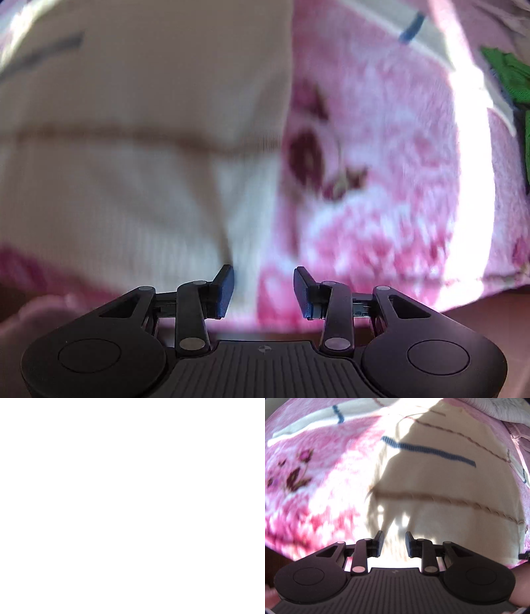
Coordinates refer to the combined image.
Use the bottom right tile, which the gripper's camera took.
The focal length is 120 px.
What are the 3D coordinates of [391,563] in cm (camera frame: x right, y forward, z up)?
(-0.7, 17.8, -9.1)

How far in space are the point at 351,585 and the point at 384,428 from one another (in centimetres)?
30.8

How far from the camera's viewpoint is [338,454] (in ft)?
0.709

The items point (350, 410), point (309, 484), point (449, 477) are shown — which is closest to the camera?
point (309, 484)

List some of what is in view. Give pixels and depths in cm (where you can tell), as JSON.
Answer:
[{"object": "white ribbed cover", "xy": [505, 409]}, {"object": "pink flowered blanket", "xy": [314, 484], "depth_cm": 18.6}, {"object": "cream knitted garment", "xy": [439, 491], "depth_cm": 21.8}]

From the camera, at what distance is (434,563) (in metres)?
0.068

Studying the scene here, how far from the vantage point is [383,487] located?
20.6 centimetres

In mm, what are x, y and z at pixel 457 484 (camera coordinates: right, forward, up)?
(124, 228, 41)

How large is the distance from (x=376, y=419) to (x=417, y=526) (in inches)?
11.21

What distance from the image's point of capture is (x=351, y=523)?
0.591 ft

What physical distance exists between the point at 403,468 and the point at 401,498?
62mm

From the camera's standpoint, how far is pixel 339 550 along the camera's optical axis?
79mm

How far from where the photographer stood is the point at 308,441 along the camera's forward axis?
0.219 m

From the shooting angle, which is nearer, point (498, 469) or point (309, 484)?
point (309, 484)

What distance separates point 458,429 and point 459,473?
0.692 feet

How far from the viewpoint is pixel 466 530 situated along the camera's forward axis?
7.96 inches

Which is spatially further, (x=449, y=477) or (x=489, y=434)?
(x=489, y=434)

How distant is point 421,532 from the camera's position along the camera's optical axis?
7.53 inches
